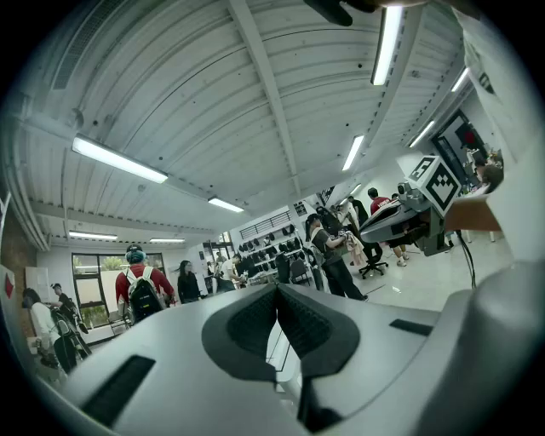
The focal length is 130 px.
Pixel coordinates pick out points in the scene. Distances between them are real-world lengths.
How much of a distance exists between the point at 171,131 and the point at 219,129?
623mm

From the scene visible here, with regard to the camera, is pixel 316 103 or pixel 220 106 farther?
pixel 316 103

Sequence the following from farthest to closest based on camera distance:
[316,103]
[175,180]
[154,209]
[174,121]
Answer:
[154,209], [175,180], [316,103], [174,121]

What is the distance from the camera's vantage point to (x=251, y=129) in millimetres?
1661

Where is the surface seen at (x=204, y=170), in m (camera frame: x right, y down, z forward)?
(-1.240, -0.870, 2.087)

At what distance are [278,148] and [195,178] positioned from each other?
166.7cm

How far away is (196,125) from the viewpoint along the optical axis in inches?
50.02

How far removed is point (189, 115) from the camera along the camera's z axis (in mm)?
1103

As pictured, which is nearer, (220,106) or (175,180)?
(220,106)

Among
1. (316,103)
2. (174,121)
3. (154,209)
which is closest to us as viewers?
(174,121)

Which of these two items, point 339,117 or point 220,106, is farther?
point 339,117

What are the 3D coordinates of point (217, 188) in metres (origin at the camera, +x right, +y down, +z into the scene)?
(-1.273, -0.689, 2.757)

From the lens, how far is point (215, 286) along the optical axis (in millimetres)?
2689

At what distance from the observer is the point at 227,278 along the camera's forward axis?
2.769 meters

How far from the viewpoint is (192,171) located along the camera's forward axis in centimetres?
197.5

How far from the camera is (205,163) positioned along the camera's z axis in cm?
194.6

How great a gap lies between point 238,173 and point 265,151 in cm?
73.3

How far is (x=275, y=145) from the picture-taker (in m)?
2.125

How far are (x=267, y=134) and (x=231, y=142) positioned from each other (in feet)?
1.948

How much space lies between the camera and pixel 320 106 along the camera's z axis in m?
1.530

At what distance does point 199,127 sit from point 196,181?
118.7cm

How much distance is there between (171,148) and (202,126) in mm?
549

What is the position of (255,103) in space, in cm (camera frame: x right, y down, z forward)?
(-23.0, -143.8, 127.8)
